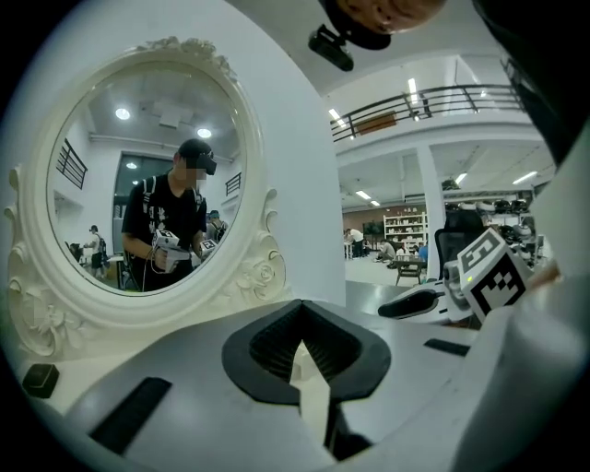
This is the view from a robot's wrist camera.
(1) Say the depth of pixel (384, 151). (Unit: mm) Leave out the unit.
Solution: 2060
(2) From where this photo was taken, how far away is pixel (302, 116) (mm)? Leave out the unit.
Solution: 546
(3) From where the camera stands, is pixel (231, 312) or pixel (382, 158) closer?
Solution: pixel (231, 312)
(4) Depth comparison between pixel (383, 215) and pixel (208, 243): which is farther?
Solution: pixel (383, 215)
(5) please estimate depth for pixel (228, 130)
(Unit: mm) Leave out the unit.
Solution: 304
